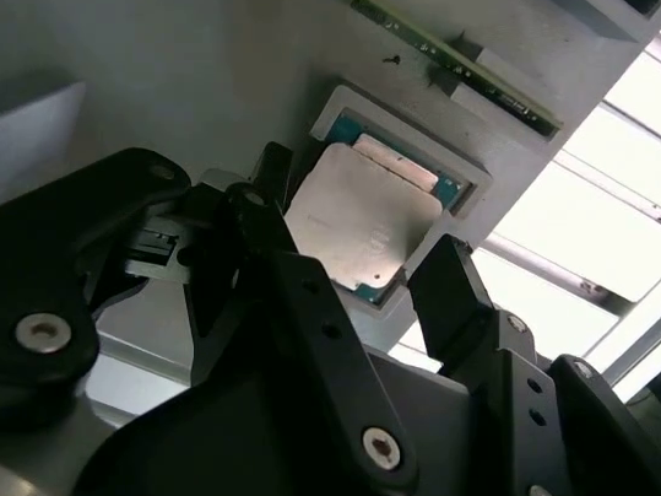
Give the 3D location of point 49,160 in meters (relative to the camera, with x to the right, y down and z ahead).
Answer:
(-0.092, -0.029, 0.156)

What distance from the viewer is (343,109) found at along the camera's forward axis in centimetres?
14.2

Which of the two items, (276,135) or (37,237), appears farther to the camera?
(276,135)

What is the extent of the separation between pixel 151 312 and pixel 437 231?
114 millimetres

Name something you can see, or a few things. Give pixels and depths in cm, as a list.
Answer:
- cpu (362,222): 15.5 cm

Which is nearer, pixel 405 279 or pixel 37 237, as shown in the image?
pixel 37 237

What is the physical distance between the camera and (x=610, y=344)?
20.7 centimetres

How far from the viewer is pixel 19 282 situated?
0.07 m

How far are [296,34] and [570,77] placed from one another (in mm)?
85

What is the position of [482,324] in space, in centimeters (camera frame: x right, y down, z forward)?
(3.9, 2.0, 12.4)

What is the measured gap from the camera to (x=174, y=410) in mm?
67

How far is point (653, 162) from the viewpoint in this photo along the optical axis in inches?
6.64

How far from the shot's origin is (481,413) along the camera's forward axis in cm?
9.1

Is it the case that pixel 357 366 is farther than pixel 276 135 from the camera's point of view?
No

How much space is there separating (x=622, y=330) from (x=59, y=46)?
234mm

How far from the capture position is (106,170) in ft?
0.32

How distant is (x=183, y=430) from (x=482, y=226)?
0.14 meters

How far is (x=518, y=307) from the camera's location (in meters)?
0.20
